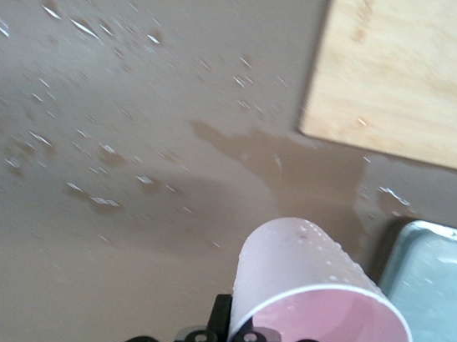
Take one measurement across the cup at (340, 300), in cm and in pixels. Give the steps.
True size ~ 7.5 cm
Endpoints: (235, 280), (399, 312)
Size in the image = sqrt((399 - 235)**2 + (312 - 280)**2) = 167 px
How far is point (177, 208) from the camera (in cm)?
32.7
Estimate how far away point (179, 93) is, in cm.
29.6
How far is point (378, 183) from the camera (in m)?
0.326
